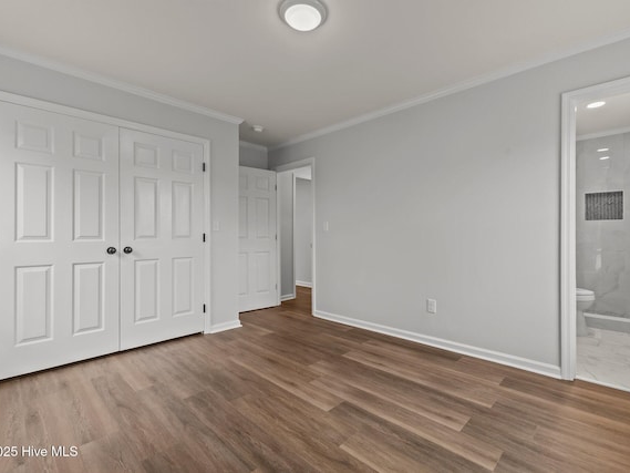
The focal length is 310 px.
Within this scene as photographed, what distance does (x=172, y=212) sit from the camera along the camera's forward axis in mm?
3334

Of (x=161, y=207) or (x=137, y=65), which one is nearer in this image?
(x=137, y=65)

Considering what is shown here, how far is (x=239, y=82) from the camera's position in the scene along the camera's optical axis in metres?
2.93

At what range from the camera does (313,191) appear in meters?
4.36

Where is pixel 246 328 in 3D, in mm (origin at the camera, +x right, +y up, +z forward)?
(-802, -1090, 3763)

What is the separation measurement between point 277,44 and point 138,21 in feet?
2.95

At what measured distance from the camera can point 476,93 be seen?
2.78 meters

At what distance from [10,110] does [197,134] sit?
1460mm

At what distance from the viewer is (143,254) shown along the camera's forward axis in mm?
3157

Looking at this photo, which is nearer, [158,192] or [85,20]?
[85,20]

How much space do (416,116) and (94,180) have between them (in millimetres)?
3115

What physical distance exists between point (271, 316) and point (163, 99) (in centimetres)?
286

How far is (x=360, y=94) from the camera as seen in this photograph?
10.3ft

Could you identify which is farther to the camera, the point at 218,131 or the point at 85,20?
the point at 218,131

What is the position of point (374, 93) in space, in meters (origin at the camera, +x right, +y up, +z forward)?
(0.61, 1.43, 3.11)

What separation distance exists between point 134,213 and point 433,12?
2.97 metres

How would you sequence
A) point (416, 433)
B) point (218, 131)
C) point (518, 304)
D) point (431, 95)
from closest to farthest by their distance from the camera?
point (416, 433)
point (518, 304)
point (431, 95)
point (218, 131)

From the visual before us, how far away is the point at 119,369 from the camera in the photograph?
8.75 ft

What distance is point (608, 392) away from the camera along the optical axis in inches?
82.3

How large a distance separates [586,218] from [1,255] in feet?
20.4

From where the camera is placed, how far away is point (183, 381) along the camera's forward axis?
2.42m

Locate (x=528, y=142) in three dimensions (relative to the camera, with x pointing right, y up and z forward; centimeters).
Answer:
(176, 77, 249)

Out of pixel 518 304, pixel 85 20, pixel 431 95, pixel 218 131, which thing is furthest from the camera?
pixel 218 131
